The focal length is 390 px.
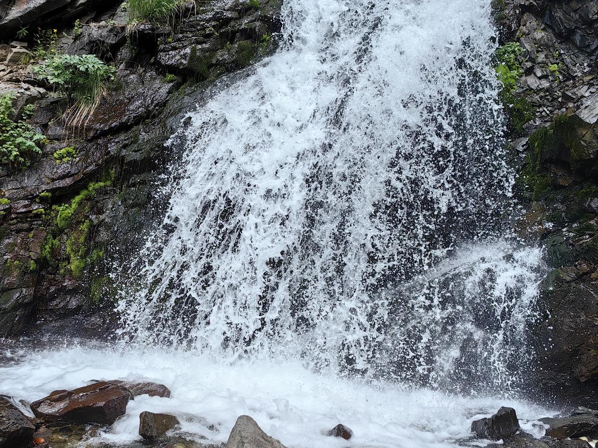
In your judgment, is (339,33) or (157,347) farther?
(339,33)

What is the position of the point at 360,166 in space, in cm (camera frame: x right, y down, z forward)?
(104, -98, 658)

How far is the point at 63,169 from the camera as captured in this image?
6816 millimetres

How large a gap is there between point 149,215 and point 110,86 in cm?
309

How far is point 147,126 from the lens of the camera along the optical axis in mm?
7071

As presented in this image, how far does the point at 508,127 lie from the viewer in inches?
267

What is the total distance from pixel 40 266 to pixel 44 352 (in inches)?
55.1

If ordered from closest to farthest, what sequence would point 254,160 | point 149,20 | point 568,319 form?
point 568,319, point 254,160, point 149,20

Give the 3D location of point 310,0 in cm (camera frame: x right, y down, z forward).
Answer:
(25, -486, 845)

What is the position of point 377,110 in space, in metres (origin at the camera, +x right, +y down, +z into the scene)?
(1.40, -2.03, 6.95)

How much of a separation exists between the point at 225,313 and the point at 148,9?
6546 millimetres

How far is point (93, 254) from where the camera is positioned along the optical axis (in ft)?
21.0

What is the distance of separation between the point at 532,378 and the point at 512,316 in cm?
86

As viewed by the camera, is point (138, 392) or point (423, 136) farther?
point (423, 136)

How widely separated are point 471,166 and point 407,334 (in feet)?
9.96

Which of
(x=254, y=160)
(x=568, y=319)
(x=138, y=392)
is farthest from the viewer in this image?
(x=254, y=160)

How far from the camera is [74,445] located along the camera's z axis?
3.43 meters

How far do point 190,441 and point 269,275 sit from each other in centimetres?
286

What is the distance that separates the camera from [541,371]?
5.45 meters

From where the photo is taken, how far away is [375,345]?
589cm

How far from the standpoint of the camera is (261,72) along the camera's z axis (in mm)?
7546

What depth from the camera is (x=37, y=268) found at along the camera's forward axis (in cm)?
621

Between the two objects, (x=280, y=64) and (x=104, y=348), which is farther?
(x=280, y=64)
